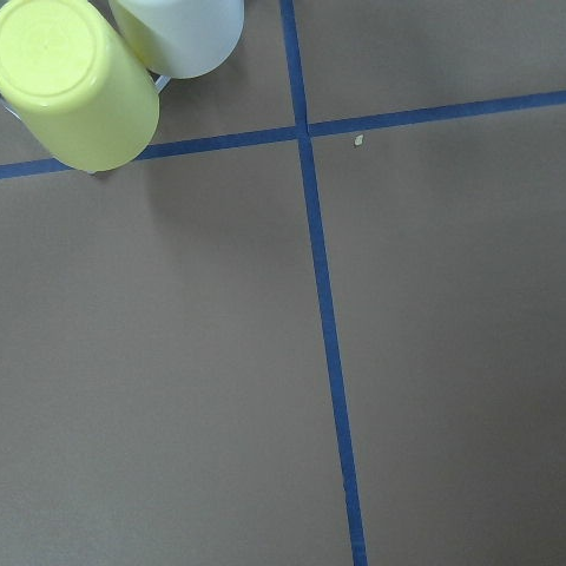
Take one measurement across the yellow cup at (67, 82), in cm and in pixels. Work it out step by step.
Physical size ≈ 5.8 cm
Edge pixels: (22, 118), (121, 40)
Size in the image = sqrt((121 - 22)^2 + (118 - 40)^2) = 126 px
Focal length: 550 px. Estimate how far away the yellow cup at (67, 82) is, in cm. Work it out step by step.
Distance = focal length * physical size / size in the image = 550 * 5.8 / 126 = 25.3 cm
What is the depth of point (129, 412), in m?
0.394
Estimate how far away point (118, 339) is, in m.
0.395
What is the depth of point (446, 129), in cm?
39.6
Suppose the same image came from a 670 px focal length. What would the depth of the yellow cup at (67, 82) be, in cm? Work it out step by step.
Distance = focal length * physical size / size in the image = 670 * 5.8 / 126 = 30.8 cm
